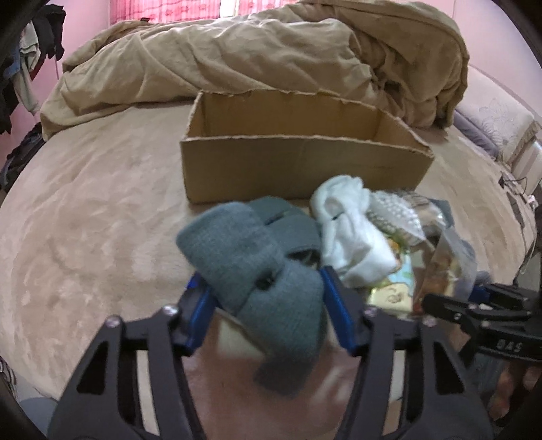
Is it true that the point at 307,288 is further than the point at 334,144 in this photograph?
No

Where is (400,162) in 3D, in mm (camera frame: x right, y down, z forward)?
(127, -55, 167)

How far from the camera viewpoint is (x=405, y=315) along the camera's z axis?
0.441 ft

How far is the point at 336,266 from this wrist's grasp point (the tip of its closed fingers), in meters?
0.04

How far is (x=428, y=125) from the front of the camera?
0.49 meters

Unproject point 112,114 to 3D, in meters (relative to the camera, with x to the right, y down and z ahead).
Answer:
(-0.349, -0.232, 0.322)

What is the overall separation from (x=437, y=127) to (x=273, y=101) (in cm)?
79.4

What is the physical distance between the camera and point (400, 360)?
117 millimetres

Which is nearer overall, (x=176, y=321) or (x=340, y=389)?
(x=176, y=321)

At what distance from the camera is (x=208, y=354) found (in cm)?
11.0

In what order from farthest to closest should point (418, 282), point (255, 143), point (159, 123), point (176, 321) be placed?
point (159, 123)
point (418, 282)
point (255, 143)
point (176, 321)

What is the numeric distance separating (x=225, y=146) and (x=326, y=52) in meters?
0.33

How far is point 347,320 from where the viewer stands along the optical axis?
72 mm

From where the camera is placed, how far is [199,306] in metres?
0.08

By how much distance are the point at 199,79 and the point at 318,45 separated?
23.1 cm

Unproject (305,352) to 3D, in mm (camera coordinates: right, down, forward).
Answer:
(19, 69, 91)

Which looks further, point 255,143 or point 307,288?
point 255,143

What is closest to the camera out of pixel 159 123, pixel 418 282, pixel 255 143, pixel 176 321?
pixel 176 321

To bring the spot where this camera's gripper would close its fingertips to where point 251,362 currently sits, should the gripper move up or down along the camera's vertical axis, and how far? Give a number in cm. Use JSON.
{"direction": "down", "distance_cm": 5.8}

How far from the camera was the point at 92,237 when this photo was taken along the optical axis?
14.3cm

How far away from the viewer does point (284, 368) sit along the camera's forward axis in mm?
111

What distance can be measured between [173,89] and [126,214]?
0.29 meters

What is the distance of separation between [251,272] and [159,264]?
0.09m

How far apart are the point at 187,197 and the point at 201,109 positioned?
0.11m

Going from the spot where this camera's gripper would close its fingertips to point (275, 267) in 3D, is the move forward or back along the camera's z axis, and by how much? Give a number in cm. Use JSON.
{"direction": "back", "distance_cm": 3.2}

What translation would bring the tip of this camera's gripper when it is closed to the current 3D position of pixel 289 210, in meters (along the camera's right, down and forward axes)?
(0.014, -0.040, 0.014)

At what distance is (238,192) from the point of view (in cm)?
17.4
